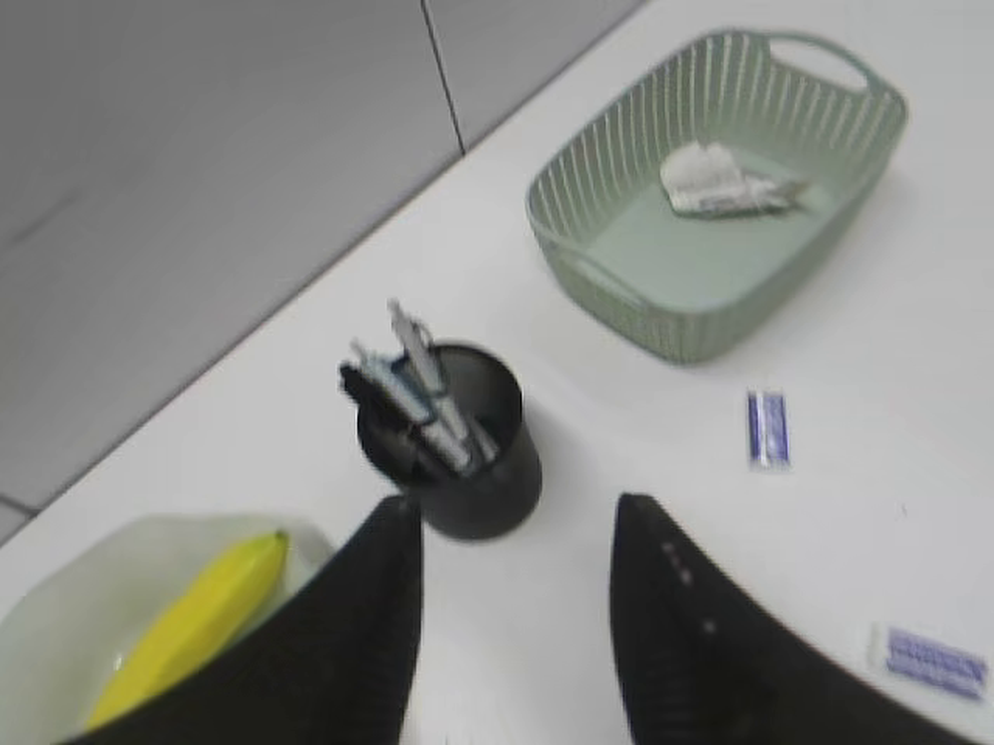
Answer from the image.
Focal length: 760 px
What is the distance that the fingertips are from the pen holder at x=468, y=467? 27.2 cm from the fingertips.
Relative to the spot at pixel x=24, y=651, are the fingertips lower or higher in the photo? The fingertips are higher in the photo.
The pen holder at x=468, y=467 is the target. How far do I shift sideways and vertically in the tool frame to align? Go 2.0 cm left and 12.4 cm down.
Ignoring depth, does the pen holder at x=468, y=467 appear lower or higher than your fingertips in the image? In the image, the pen holder at x=468, y=467 appears higher than the fingertips.
